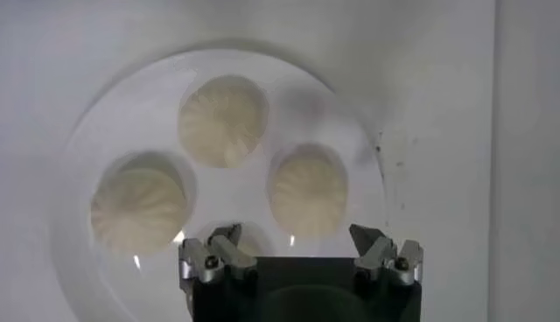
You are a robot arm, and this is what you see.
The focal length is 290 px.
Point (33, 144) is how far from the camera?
about 27 centimetres
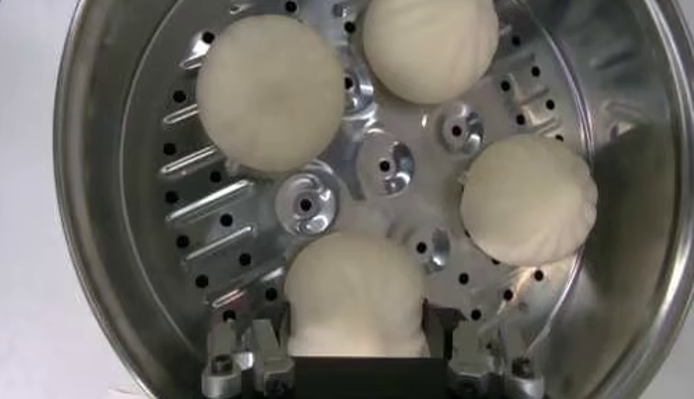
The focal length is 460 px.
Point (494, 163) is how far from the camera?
about 26 centimetres
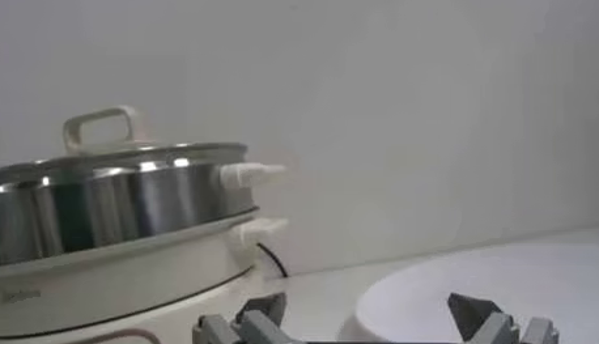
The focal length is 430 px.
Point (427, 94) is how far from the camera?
about 73 centimetres
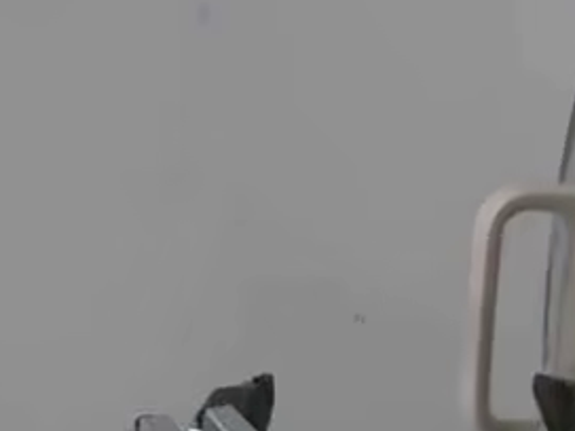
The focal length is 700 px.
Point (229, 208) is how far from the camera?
about 54 centimetres
